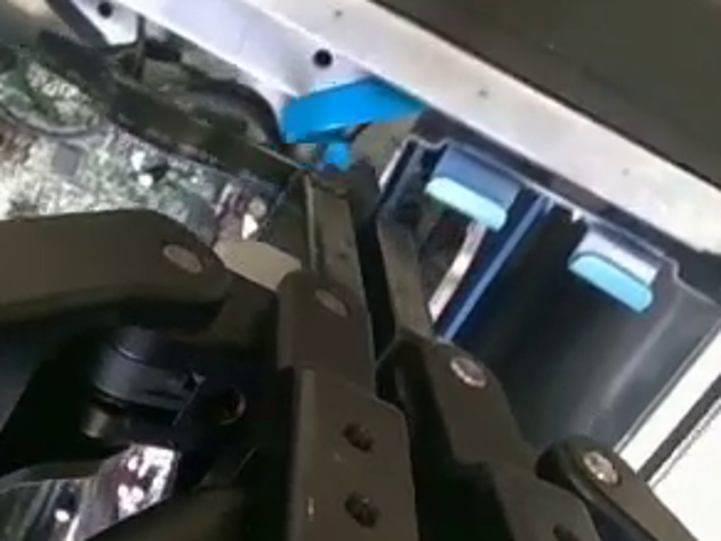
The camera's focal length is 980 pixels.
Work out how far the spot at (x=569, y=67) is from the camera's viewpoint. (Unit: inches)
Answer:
6.4 in
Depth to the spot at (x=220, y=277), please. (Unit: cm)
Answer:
11.3 cm
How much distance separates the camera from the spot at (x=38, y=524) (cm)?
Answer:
43.1 cm
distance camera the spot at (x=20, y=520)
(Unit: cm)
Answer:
43.4 cm
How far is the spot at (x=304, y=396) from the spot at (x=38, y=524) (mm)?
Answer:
377 mm
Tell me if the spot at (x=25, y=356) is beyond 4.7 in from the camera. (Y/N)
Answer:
N
